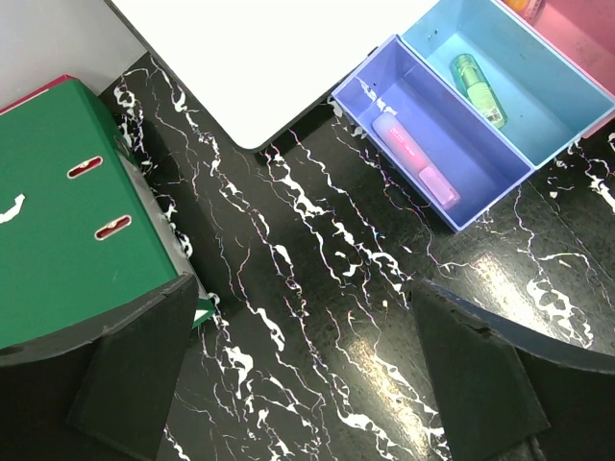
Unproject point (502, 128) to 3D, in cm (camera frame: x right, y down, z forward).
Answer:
(18.9, -10.3, 36.3)

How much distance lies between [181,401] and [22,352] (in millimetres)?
419

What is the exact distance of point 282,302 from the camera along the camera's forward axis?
413 mm

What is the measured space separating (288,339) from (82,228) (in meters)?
0.246

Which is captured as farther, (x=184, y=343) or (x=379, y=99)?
(x=379, y=99)

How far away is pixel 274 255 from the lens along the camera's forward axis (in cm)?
42.1

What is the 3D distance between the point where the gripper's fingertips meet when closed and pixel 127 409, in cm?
7.6

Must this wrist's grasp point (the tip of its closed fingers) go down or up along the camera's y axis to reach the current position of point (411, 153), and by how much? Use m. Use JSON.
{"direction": "up", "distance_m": 0.099}

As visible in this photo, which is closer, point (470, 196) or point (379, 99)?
point (470, 196)

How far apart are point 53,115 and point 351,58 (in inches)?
13.45

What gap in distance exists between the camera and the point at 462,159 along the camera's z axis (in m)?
0.370

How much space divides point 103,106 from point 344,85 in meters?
0.331

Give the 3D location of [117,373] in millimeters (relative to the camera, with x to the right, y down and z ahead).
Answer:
(-45, 33, 87)

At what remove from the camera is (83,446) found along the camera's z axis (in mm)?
76

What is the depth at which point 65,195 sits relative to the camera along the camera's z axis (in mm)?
396

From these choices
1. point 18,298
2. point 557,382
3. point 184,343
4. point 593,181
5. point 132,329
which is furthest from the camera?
point 18,298

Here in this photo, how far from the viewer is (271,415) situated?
403mm

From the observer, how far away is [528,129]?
0.356 metres

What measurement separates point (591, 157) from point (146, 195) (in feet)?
1.508

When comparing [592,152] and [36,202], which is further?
[36,202]

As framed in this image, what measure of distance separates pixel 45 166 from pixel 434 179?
0.413 m

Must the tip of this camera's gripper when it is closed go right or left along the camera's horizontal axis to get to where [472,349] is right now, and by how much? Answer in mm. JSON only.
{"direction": "right", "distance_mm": 44}

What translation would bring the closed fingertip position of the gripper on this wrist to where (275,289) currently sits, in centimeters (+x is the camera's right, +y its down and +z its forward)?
(-3.5, 4.2, 26.8)

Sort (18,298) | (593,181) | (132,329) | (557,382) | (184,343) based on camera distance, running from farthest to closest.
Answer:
(18,298) > (593,181) > (184,343) > (132,329) > (557,382)

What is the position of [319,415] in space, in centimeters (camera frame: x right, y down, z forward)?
(1.1, 19.0, 38.9)

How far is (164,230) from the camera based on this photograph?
0.429 meters

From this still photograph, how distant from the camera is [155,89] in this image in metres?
0.492
